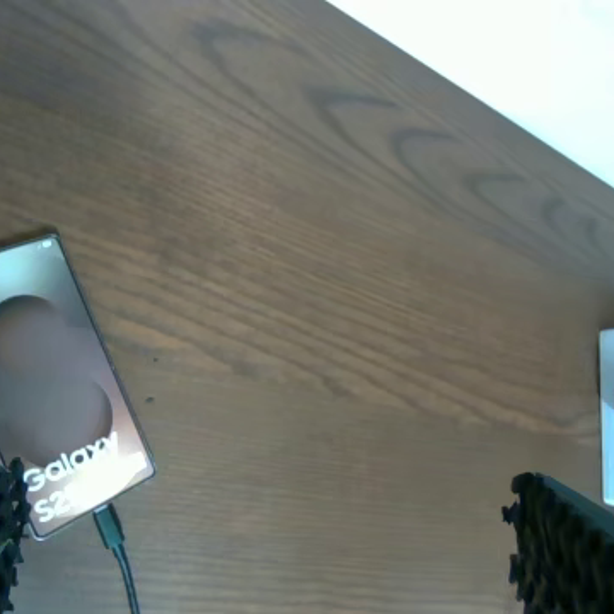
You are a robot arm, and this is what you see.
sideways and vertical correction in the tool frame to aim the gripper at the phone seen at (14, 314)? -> Shift 154 millimetres to the left and 71 millimetres down.
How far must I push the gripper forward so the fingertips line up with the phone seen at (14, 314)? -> Estimated 213 millimetres.
